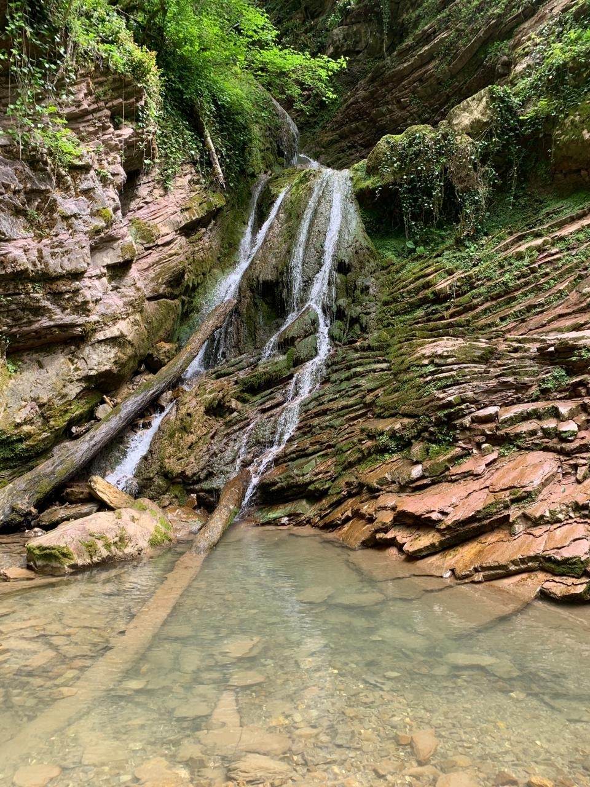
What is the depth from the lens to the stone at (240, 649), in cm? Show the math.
Edges: (220, 652), (260, 641)
True size across the view ≈ 32.4 cm
Apparent size = √((260 − 220)² + (652 − 641)²) = 41 px
Focal length ≈ 440 px
Distance = focal length × true size / apparent size = 440 × 32.4 / 41 = 347.7 cm
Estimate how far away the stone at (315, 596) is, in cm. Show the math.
Edges: (296, 594), (333, 594)
True size across the view ≈ 37.9 cm
Apparent size = 333 − 296 = 37 px
Distance = focal length × true size / apparent size = 440 × 37.9 / 37 = 450.7 cm
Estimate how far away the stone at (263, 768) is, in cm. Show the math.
Edges: (227, 769), (292, 769)
True size across the view ≈ 32.7 cm
Apparent size = 292 − 227 = 65 px
Distance = focal length × true size / apparent size = 440 × 32.7 / 65 = 221.4 cm
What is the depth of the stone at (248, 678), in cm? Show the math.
Edges: (227, 683), (265, 678)
True size across the view ≈ 26.2 cm
Apparent size = √((265 − 227)² + (683 − 678)²) = 38 px
Distance = focal length × true size / apparent size = 440 × 26.2 / 38 = 303.4 cm
